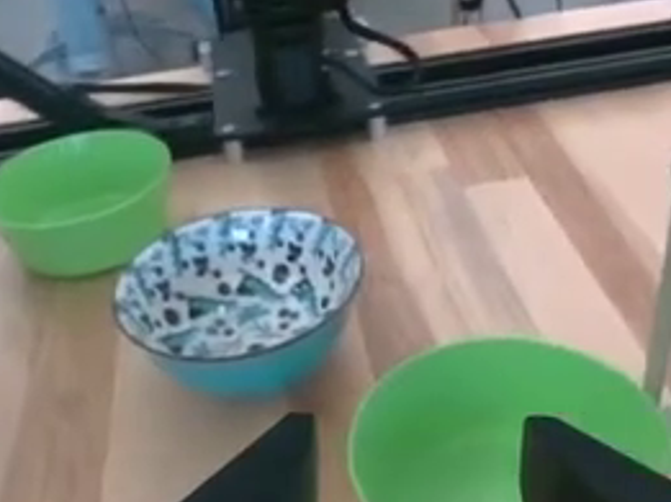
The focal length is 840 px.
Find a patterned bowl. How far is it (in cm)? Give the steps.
Pixel: (237, 289)
Endpoints: (116, 302), (350, 302)
Size in the image = 350 − 116 = 234 px
Actual size ≈ 11.3 cm
Depth = focal length × actual size ÷ size in the image = 840 × 11.3 ÷ 234 = 40.6 cm
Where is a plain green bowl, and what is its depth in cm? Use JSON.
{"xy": [443, 415], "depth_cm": 36.0}
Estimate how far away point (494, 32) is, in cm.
74.1
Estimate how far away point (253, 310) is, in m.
0.443
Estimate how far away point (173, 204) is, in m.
0.572
